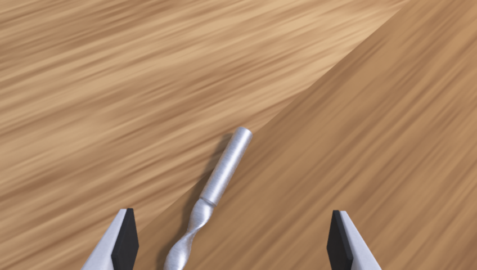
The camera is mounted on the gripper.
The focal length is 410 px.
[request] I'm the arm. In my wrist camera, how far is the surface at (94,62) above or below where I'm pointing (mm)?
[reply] up 11 millimetres
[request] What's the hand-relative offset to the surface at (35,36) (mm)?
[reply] left 117 millimetres, up 23 millimetres and forward 133 millimetres
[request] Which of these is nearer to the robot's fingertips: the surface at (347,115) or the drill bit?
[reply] the drill bit
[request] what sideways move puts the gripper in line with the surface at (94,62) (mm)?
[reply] left 82 millimetres
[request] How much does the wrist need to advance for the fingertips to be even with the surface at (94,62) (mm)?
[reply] 124 millimetres
